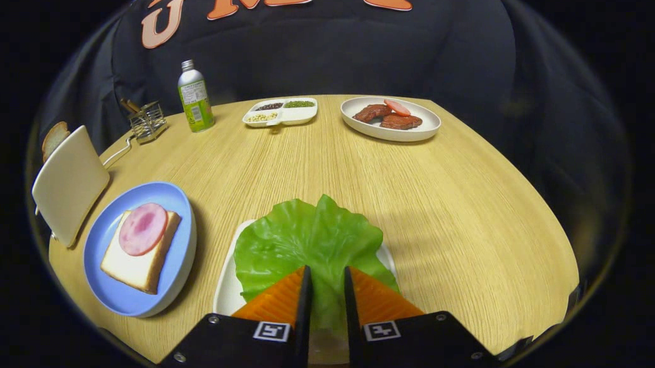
- Check whether the distance from the camera to the divided dish at [281, 112] is below 20 centimetres. (yes/no)
= no
- How far into the scene is the wooden table at [474, 216], counting from the camera, in cm? Number only.
= 19.7
- From where this photo was taken, how far away is the green bottle at [194, 98], in cm? Number only.
= 35.5
- Can you estimate how far the wooden table at [474, 216] is from the green bottle at [194, 98], in cm? Number only.
= 56.3
- depth of the lettuce leaf at [309, 243]
Answer in cm. Number only.
= 15.5
- Using depth, how far is the white tray at [225, 288] from the divided dish at [281, 112], in cm? Number only.
= 40.7
